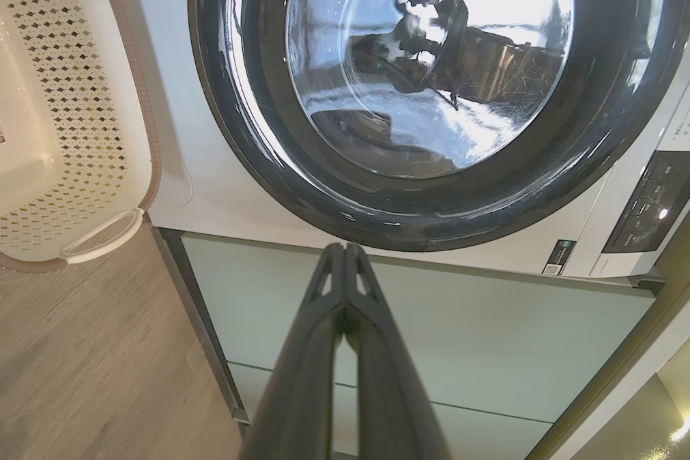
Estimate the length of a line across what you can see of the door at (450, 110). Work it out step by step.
Actual size ≈ 45.7 cm
Edge pixels: (211, 110), (655, 110)
Apparent size = 655 - 211 = 444 px
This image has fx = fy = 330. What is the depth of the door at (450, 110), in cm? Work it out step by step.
Depth = focal length × actual size / apparent size = 330 × 45.7 / 444 = 34.0 cm
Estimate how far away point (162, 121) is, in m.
0.466
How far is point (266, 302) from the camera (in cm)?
64.5
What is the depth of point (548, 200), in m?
0.370
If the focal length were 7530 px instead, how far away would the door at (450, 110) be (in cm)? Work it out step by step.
Depth = focal length × actual size / apparent size = 7530 × 45.7 / 444 = 775.0 cm
